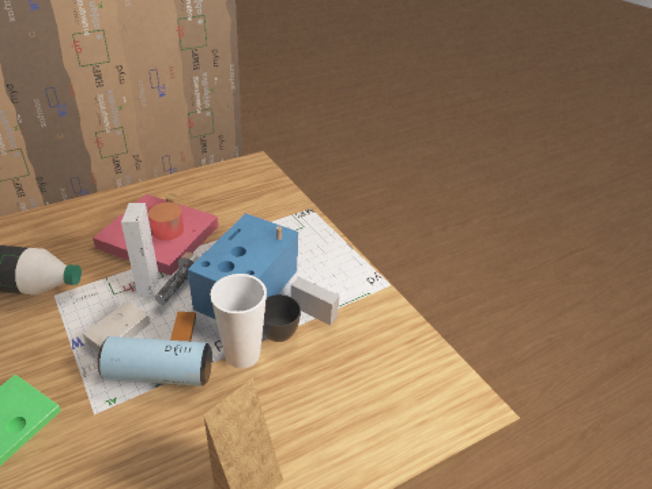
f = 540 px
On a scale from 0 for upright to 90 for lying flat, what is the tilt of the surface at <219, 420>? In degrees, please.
19°
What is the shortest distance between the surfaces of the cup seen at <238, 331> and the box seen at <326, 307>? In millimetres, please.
82 millimeters
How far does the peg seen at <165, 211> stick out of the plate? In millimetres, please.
38 millimeters
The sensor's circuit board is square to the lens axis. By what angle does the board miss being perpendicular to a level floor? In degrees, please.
39°
